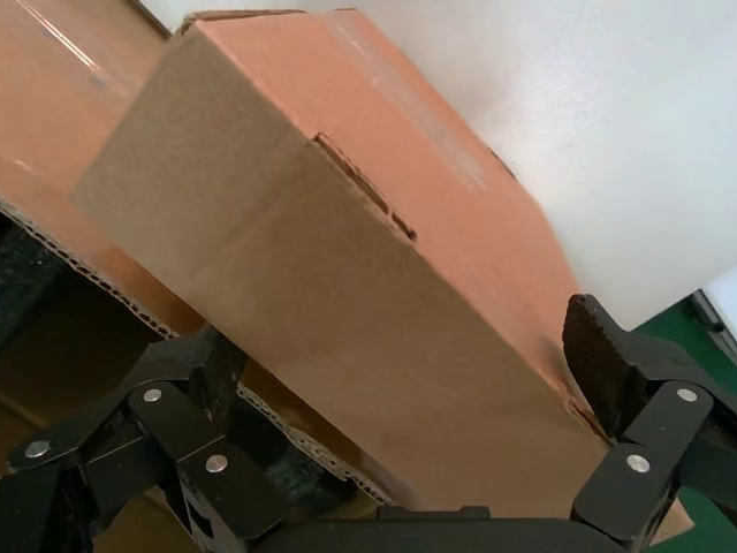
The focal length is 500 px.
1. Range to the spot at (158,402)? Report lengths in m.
Approx. 0.103 m
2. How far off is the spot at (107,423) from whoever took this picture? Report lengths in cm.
Approx. 10.1 cm
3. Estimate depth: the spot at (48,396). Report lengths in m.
Approx. 0.408 m
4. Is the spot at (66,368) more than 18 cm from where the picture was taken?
Yep
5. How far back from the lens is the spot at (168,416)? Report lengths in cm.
Approx. 9.9 cm
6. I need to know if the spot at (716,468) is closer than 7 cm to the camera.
Nope
